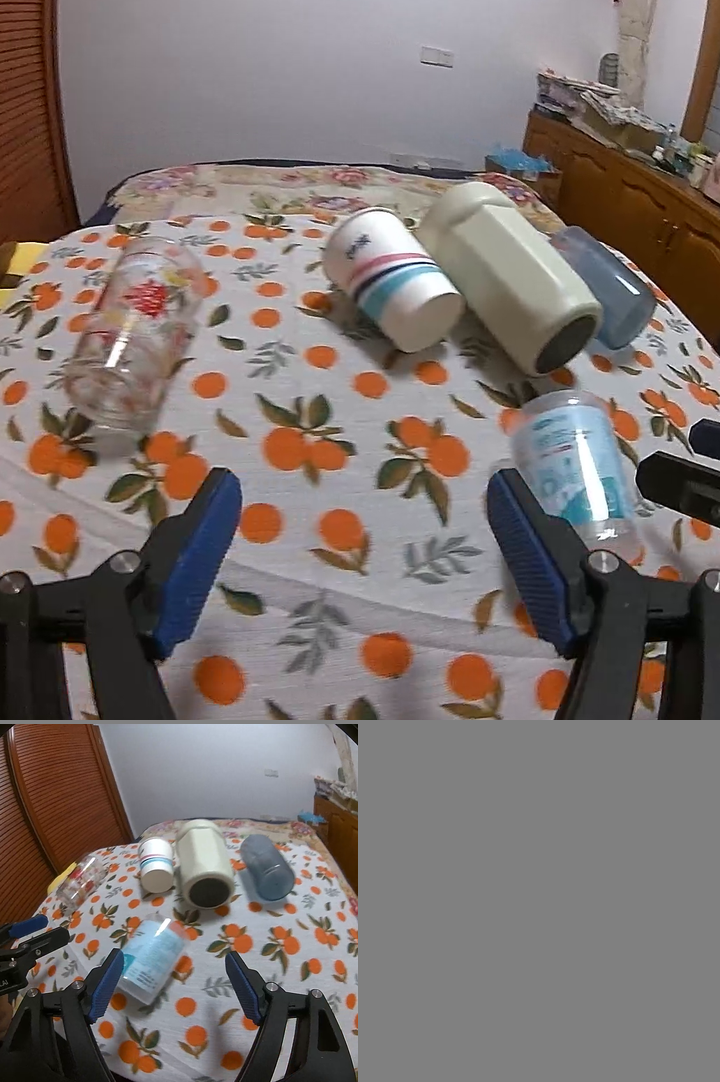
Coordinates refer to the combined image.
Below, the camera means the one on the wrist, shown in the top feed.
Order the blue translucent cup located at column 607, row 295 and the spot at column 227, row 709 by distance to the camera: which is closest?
The spot at column 227, row 709.
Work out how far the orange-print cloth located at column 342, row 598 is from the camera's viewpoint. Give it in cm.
About 16.1 cm.
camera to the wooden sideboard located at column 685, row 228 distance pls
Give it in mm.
About 1166 mm.
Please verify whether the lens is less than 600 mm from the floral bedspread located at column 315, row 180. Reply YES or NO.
NO.
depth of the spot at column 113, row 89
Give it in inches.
About 59.4 in.
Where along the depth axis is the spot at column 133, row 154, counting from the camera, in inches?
About 69.6 in.
